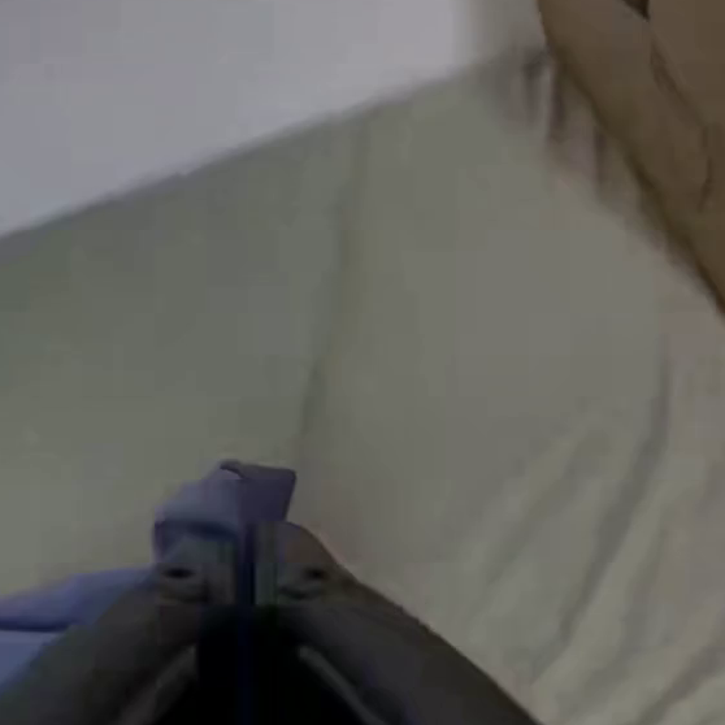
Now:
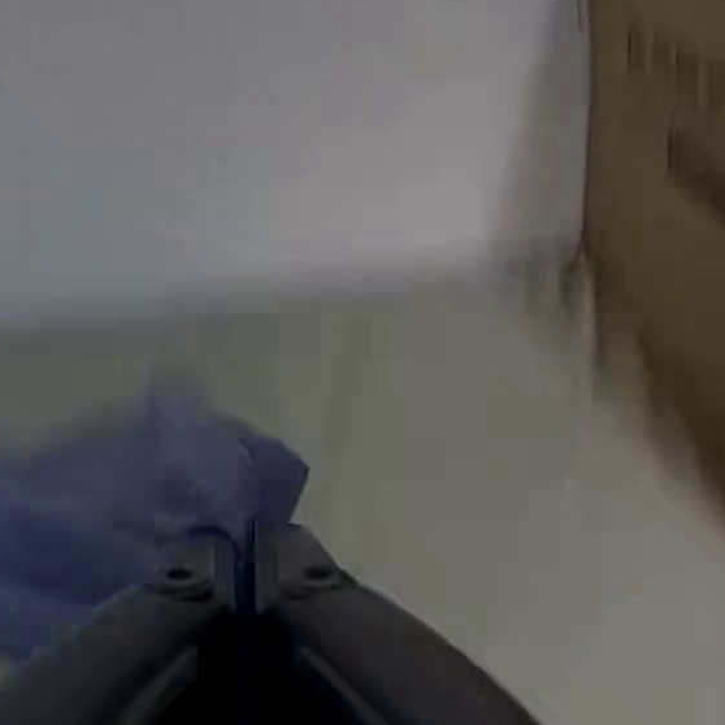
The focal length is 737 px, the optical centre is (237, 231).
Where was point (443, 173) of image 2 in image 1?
[414, 1]
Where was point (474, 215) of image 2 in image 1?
[450, 30]
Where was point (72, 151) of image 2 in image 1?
[114, 50]
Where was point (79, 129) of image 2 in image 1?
[116, 31]
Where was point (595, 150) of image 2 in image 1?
out of view
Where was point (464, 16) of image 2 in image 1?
out of view
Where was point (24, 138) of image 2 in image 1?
[75, 49]
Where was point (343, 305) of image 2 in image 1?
[352, 123]
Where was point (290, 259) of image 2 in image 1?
[307, 97]
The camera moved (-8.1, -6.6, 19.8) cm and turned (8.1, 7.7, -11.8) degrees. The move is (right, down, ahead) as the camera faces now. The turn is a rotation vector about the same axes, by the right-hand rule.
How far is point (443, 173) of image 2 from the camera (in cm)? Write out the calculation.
Match in image 1: (414, 1)
Lens distortion: too large to triangulate
Estimated depth ≈ 81.5 cm
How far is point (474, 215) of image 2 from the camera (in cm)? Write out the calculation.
Match in image 1: (450, 30)
Lens distortion: too large to triangulate
Estimated depth ≈ 84.0 cm
